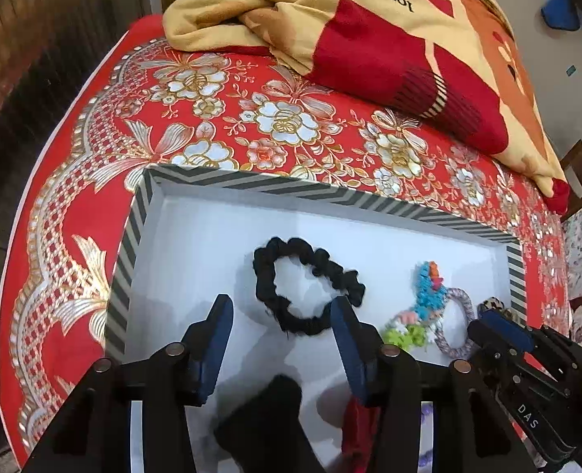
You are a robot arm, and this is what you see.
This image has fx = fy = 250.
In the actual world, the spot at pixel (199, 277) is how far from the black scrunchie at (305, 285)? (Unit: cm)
6.5 centimeters
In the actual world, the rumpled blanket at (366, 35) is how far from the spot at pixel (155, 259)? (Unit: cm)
29.3 centimeters
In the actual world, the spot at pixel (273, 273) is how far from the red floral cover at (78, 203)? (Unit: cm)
15.3 centimeters
